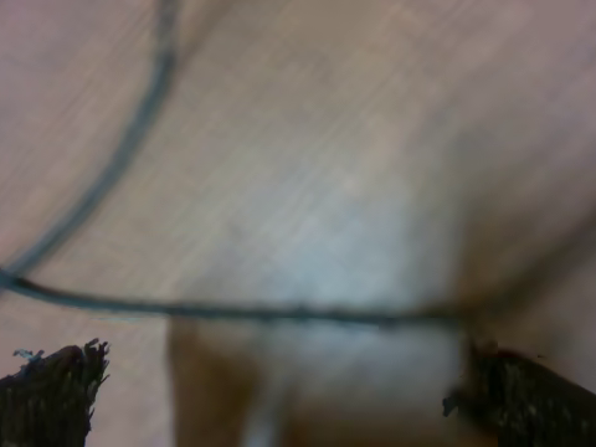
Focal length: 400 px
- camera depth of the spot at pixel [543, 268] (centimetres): 10
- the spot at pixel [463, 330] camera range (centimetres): 10
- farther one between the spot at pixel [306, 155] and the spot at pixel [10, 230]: spot at pixel [10, 230]
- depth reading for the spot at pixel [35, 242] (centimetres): 14
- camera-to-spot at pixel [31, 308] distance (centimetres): 14
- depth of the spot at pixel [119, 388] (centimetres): 12
